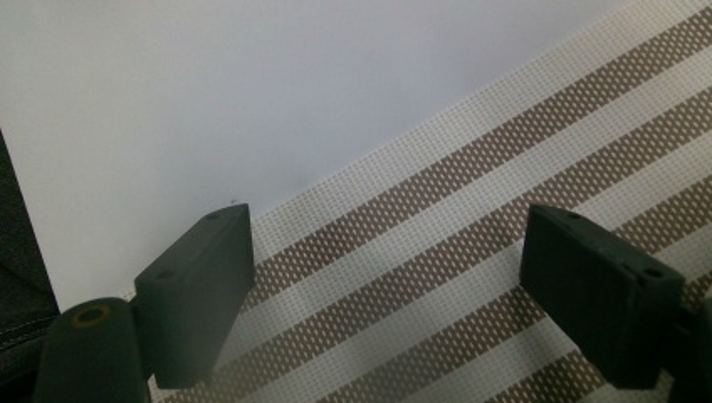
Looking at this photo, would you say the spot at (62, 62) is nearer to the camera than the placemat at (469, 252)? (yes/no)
no

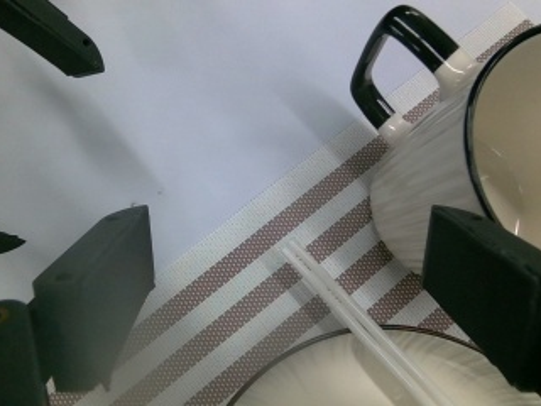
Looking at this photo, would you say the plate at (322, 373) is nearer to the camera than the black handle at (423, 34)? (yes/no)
no

